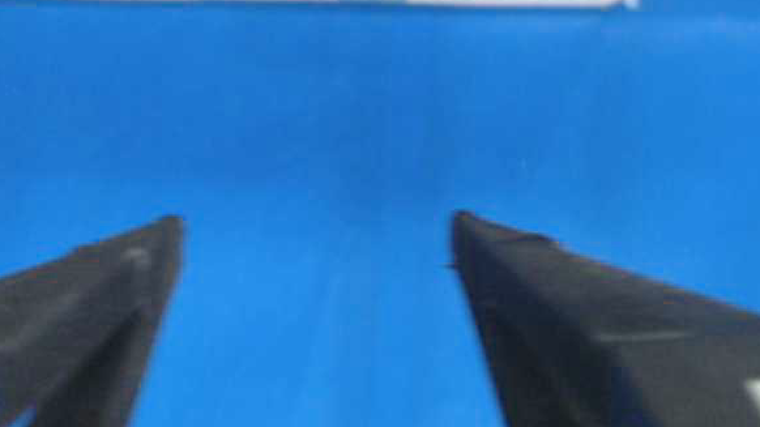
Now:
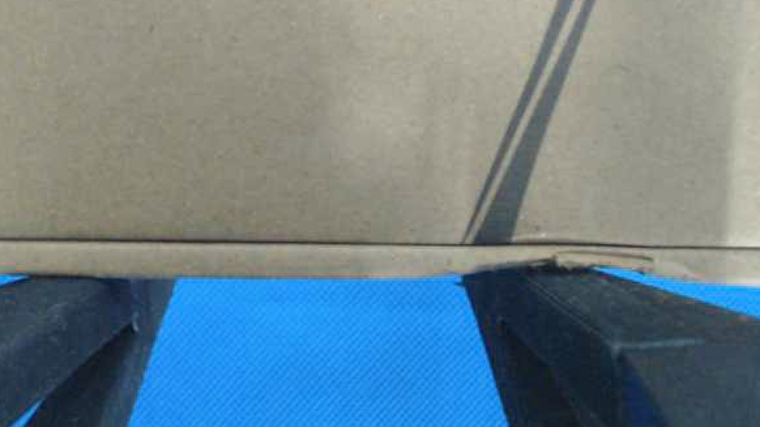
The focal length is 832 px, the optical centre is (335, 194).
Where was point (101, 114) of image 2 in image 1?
out of view
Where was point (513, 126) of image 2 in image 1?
out of view
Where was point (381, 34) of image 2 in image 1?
out of view
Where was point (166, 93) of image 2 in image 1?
out of view
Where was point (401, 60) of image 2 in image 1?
out of view
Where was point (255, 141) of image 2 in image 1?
out of view
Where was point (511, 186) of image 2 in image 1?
out of view
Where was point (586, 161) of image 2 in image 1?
out of view
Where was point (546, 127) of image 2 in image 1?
out of view
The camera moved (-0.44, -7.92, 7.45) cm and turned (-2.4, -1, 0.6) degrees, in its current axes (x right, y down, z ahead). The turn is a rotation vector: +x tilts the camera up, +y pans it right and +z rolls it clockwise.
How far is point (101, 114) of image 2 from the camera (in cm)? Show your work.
In image 1: out of view, so can't triangulate
Depth by eye ≈ 12.0 cm
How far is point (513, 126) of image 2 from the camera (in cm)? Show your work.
In image 1: out of view, so can't triangulate
Depth by eye ≈ 11.9 cm
